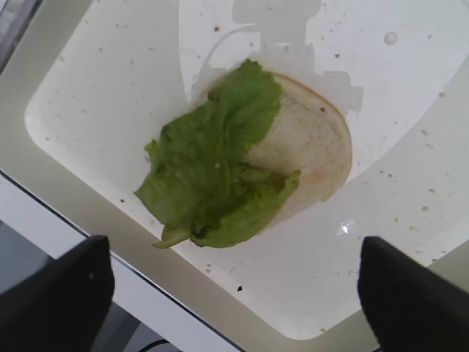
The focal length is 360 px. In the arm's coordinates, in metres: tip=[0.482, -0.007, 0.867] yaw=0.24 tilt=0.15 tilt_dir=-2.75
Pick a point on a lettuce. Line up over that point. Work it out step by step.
Lettuce: pixel (213, 177)
Going straight down, the gripper lands at: (253, 185)
Offset right in the image ≈ -0.019 m
Offset up in the image ≈ 0.005 m
Image right, in the arm's axes = (cos(yaw), sin(yaw)) = (cos(0.24), sin(0.24)) = (0.971, 0.238)
Image up, in the arm's axes = (-sin(yaw), cos(yaw)) = (-0.238, 0.971)
Move = offset right × image right + offset up × image up = -0.019 × (0.971, 0.238) + 0.005 × (-0.238, 0.971) = (-0.020, 0.000) m
Goal = tip + move = (0.482, -0.007) + (-0.020, 0.000) = (0.462, -0.007) m
Distance to move = √((-0.020)² + 0.000²) = 0.02000 m
Lined up to begin with (within 0.02 m)? 0.02000 ≥ 0.02, so no
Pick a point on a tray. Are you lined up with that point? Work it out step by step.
Tray: pixel (88, 209)
Going straight down, the gripper lands at: (253, 185)
Offset right in the image ≈ -0.099 m
Offset up in the image ≈ -0.030 m
Image right, in the arm's axes = (cos(yaw), sin(yaw)) = (cos(0.24), sin(0.24)) = (0.971, 0.238)
Image up, in the arm's axes = (-sin(yaw), cos(yaw)) = (-0.238, 0.971)
Move = offset right × image right + offset up × image up = -0.099 × (0.971, 0.238) + (-0.030) × (-0.238, 0.971) = (-0.089, -0.053) m
Goal = tip + move = (0.482, -0.007) + (-0.089, -0.053) = (0.393, -0.060) m
Distance to move = √((-0.089)² + (-0.053)²) = 0.104 m
Lined up (within 0.02 m)? 0.104 ≥ 0.02, so no
